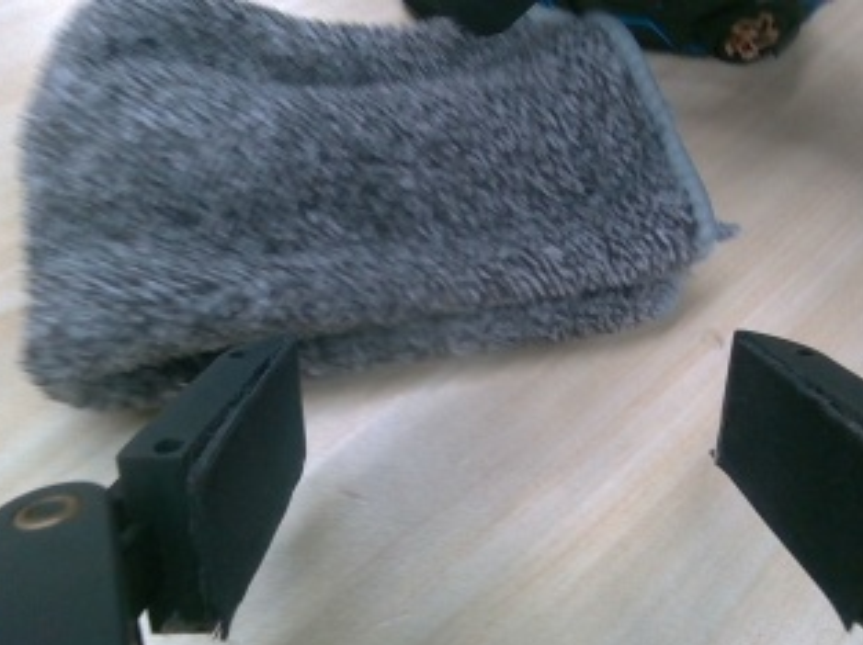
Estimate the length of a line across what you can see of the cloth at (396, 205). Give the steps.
Actual size ≈ 15.2 cm
Opposite edges: (26, 205), (709, 205)
Size in the image = 709 - 26 = 683 px
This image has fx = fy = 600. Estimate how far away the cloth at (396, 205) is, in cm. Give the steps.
Distance from the camera = focal length · actual size / size in the image = 600 · 15.2 / 683 = 13.4 cm
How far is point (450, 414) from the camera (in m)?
0.141
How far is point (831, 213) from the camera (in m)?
0.185
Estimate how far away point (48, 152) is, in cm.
12.5
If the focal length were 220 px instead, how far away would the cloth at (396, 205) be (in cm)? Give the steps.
Distance from the camera = focal length · actual size / size in the image = 220 · 15.2 / 683 = 4.9 cm
